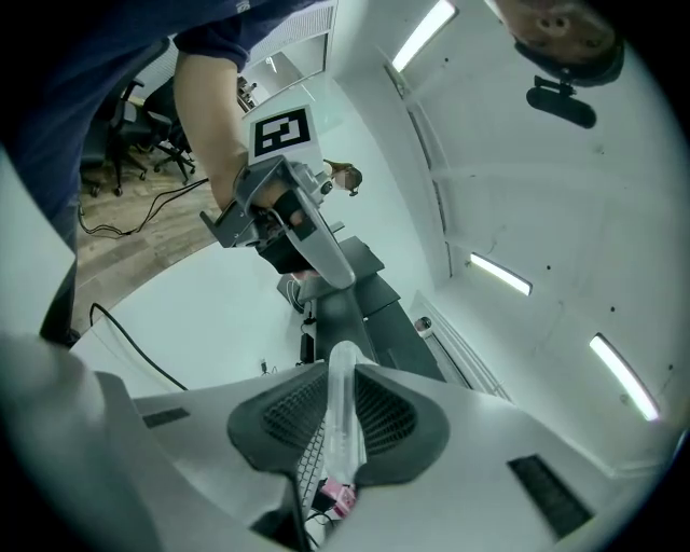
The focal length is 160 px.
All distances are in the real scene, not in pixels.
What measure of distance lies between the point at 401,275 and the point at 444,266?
4.322 ft

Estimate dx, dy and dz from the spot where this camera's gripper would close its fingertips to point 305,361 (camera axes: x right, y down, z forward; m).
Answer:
(-0.138, 0.254, 0.456)

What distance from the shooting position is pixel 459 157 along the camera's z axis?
2.03 metres

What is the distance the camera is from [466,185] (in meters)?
2.27

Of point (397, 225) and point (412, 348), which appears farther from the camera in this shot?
point (397, 225)

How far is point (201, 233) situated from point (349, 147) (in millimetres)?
2545

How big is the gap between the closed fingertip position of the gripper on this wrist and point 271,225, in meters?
0.17

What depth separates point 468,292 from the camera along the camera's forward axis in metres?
3.32

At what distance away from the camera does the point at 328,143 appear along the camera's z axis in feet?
7.27

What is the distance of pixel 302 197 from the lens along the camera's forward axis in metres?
0.15

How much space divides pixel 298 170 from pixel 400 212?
10.713ft

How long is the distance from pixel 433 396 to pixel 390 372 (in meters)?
0.04

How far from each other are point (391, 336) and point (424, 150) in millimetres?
3674

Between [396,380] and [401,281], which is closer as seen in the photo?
[396,380]

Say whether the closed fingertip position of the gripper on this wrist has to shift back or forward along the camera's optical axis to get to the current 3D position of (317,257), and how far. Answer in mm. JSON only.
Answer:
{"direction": "forward", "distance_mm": 51}

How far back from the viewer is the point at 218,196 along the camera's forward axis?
0.532ft

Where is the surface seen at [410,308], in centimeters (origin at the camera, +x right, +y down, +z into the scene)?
(170.0, 76.1, 401.7)

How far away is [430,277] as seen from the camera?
148.64 inches

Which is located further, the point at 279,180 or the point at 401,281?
the point at 401,281

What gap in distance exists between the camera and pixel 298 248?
155 mm

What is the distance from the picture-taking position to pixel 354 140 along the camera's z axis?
2264 millimetres

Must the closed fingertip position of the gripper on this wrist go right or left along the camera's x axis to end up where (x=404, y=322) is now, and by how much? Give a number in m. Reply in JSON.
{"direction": "right", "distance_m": 0.276}

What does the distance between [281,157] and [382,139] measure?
10.909ft

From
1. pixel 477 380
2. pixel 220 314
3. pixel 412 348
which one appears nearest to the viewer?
pixel 220 314

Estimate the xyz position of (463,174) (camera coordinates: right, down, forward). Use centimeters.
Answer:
(191.8, -171.1, 202.0)

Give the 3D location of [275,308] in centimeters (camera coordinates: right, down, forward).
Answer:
(-27.6, 11.7, 61.6)

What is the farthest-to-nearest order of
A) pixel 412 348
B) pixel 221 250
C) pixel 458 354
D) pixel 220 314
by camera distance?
pixel 458 354 > pixel 412 348 > pixel 221 250 > pixel 220 314
